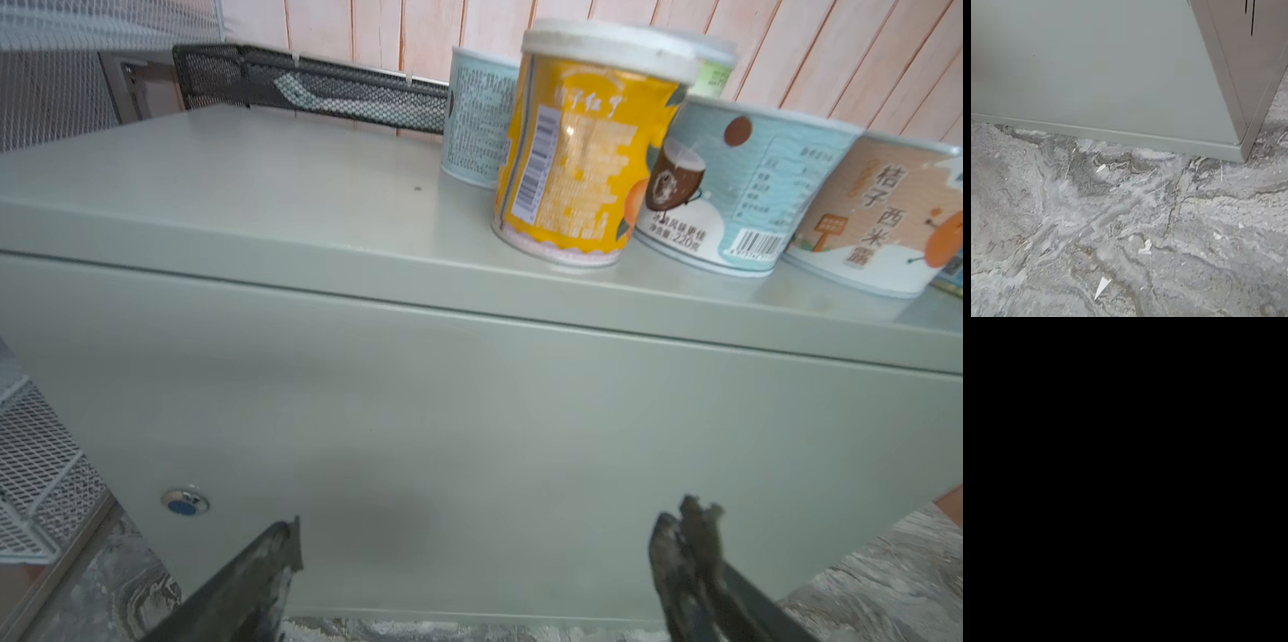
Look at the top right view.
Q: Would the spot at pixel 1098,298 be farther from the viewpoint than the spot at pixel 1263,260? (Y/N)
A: Y
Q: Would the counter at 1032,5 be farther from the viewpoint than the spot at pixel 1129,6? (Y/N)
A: Y
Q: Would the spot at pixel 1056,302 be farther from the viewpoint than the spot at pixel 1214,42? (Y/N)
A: Y
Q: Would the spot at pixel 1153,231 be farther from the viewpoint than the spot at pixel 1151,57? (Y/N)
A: Y
